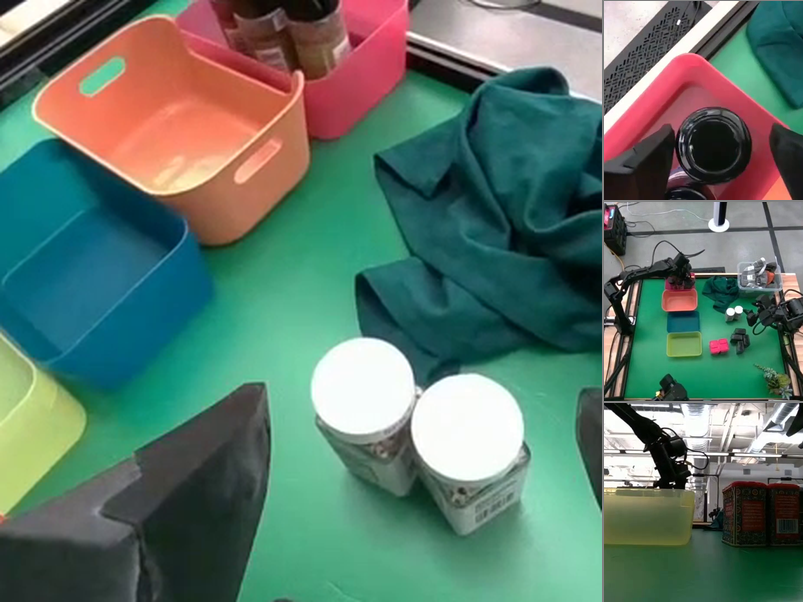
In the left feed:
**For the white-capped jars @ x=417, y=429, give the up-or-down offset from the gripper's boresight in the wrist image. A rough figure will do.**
3 inches down in the wrist view.

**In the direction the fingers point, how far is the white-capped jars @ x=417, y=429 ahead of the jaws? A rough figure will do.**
4 inches along the approach axis.

